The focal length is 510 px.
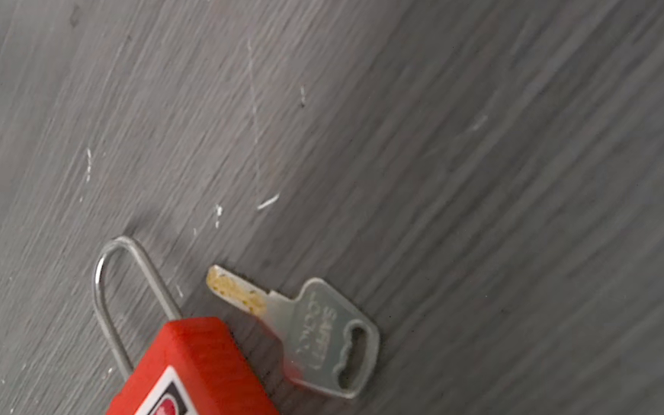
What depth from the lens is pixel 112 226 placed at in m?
0.169

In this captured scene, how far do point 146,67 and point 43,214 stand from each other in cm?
8.0

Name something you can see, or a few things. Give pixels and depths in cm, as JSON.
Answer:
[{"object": "flat metal key", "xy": [328, 346], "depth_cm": 11.7}]

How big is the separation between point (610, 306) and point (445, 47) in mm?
54

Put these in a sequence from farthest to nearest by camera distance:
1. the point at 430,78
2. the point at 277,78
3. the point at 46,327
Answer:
the point at 46,327 > the point at 277,78 > the point at 430,78

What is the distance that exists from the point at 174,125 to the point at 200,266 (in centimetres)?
4.4

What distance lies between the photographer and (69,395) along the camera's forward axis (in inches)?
6.82

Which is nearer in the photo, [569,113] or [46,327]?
[569,113]

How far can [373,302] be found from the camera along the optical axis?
11.5 cm

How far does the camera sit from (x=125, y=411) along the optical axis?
0.123m

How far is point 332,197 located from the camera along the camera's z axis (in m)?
0.123

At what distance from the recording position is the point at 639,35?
0.096 meters

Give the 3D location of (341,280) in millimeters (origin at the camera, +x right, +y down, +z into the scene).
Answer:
(1, 16, 119)

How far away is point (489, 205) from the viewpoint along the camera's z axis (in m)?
0.105

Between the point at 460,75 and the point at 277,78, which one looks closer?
the point at 460,75

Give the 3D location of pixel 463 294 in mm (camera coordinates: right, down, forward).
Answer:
(24, 16, 105)

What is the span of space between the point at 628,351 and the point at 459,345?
26mm

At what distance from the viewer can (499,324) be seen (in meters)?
0.101
